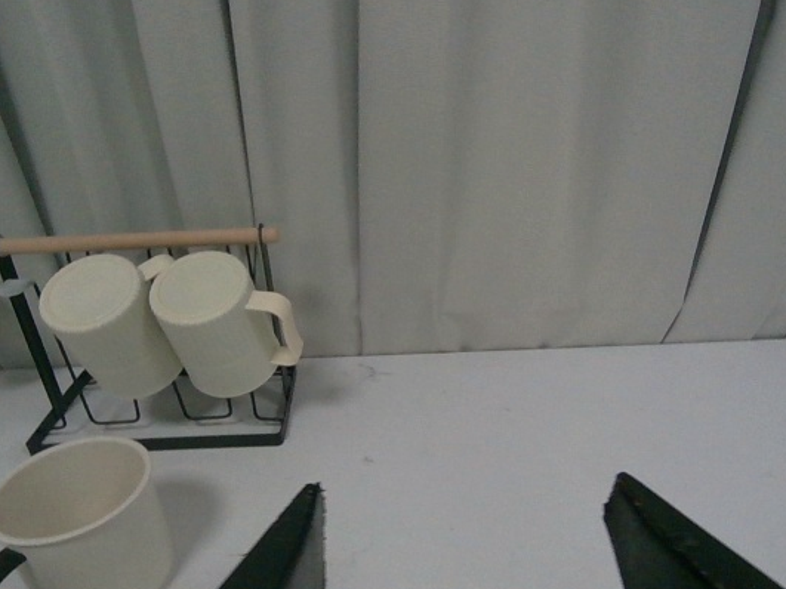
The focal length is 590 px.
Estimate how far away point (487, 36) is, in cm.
46.2
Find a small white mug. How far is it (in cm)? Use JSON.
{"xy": [92, 302], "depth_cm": 42.7}
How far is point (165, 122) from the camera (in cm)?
48.2
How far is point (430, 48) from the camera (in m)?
0.460
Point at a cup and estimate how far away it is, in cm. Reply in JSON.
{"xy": [76, 576], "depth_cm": 33.4}
